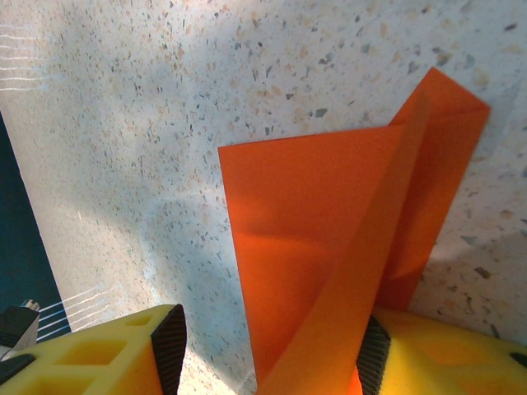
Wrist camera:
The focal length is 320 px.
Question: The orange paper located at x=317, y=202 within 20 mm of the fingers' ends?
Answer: no

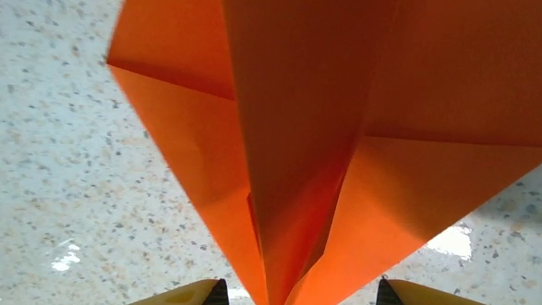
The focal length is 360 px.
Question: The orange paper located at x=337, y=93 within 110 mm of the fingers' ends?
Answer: yes

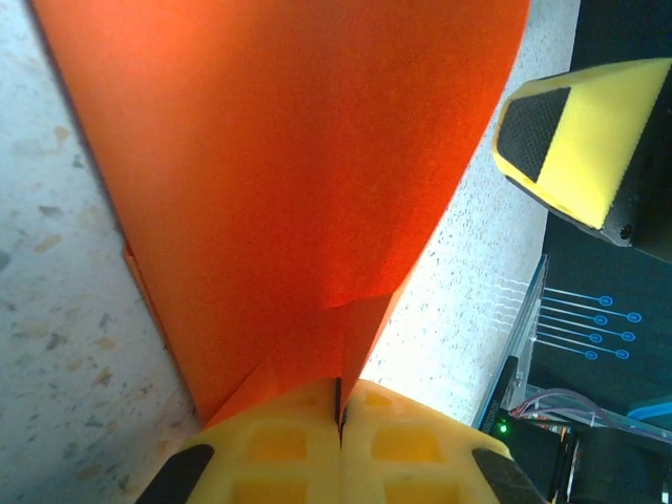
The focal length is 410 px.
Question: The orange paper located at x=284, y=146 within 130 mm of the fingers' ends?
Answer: yes

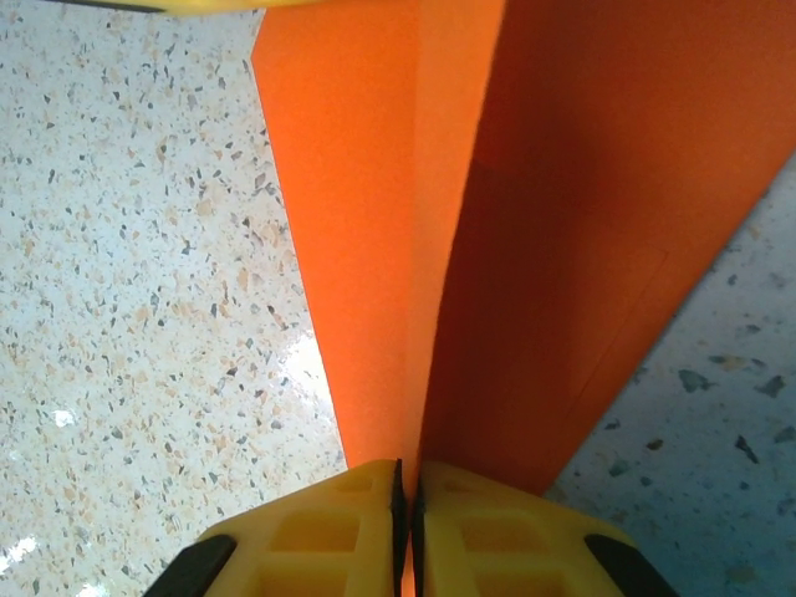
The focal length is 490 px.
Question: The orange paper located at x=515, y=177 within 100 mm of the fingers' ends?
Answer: yes

